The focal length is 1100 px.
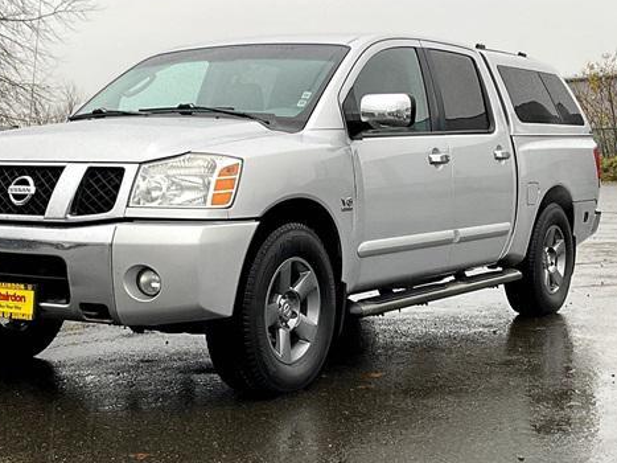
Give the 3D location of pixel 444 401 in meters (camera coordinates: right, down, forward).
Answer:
(0.68, 0.85, 5.56)

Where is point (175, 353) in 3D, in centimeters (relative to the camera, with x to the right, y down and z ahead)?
(-82, 76, 681)

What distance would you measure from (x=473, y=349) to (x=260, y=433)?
245cm

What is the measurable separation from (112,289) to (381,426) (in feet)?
4.54

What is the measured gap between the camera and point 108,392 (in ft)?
18.9

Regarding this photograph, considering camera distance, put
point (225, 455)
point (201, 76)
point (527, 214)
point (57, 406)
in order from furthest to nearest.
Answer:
point (527, 214) → point (201, 76) → point (57, 406) → point (225, 455)

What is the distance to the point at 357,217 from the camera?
19.8 feet

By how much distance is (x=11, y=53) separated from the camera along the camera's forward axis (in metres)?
29.8

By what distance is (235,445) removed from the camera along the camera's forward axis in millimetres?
4728

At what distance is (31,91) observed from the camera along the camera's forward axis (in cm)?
3016

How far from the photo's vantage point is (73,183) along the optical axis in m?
5.16

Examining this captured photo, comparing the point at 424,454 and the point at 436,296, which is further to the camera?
the point at 436,296

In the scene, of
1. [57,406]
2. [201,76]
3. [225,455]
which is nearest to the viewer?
[225,455]

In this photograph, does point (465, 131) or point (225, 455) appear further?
point (465, 131)

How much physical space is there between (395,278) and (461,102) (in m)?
1.47

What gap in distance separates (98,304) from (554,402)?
7.53 ft

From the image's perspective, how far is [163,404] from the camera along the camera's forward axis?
18.0 ft

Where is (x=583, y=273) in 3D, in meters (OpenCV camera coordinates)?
(2.80, 0.42, 11.36)

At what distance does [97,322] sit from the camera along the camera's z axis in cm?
531

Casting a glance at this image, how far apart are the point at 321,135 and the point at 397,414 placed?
5.06 ft

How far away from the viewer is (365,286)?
6299 millimetres

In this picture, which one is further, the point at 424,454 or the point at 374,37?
the point at 374,37

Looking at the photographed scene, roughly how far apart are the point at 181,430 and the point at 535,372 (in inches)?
90.3
